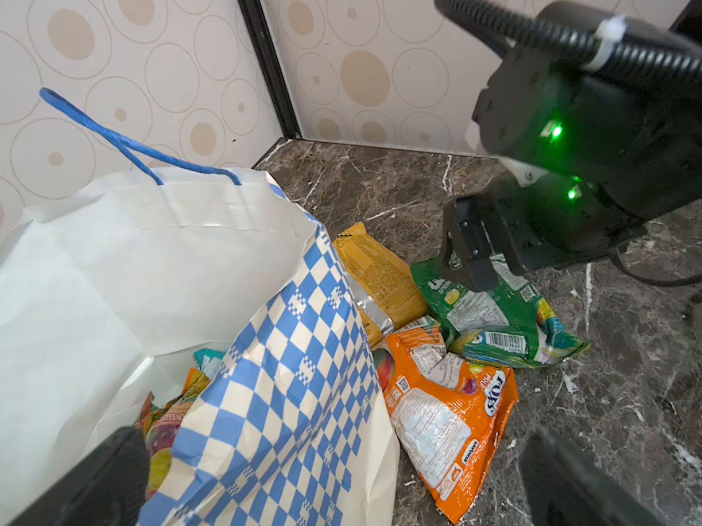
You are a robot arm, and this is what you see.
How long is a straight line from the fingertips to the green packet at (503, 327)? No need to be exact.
33 cm
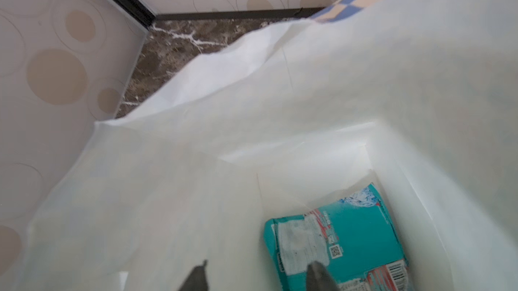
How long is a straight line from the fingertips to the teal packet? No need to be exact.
22 cm
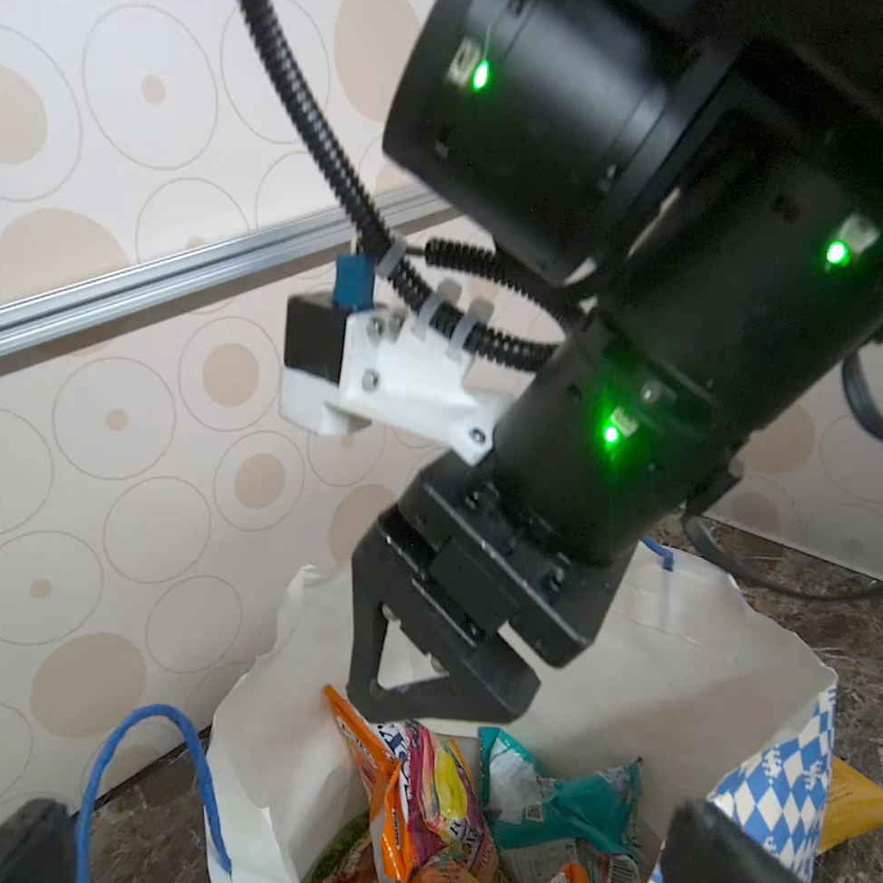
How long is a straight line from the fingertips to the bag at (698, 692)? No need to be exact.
32 cm
